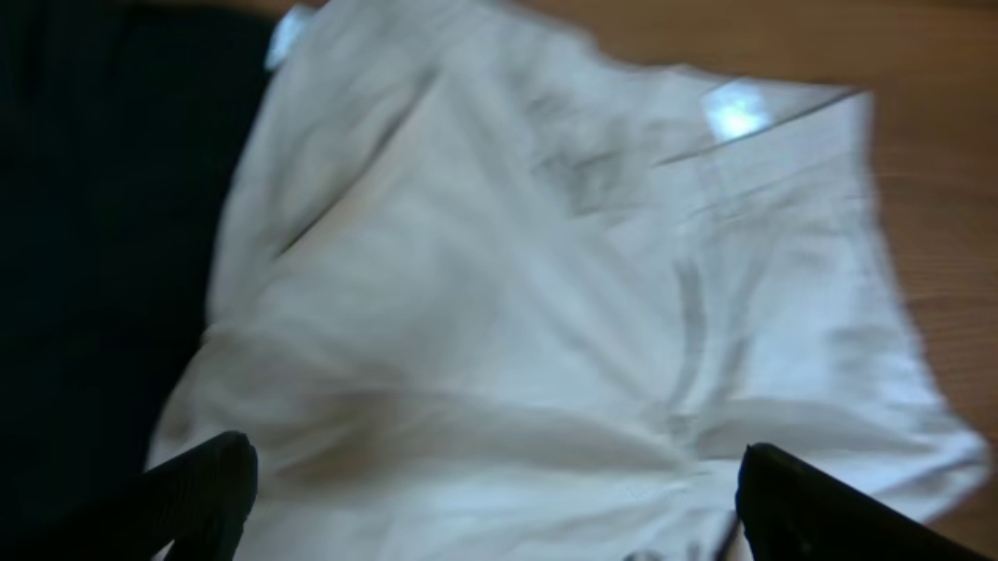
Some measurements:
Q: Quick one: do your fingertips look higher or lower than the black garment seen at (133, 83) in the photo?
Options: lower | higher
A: lower
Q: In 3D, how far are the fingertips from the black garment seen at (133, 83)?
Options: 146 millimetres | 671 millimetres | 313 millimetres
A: 313 millimetres
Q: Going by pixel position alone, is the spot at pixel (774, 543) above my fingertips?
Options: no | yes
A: no
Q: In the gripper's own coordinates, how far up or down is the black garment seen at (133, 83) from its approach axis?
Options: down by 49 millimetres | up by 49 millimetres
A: up by 49 millimetres
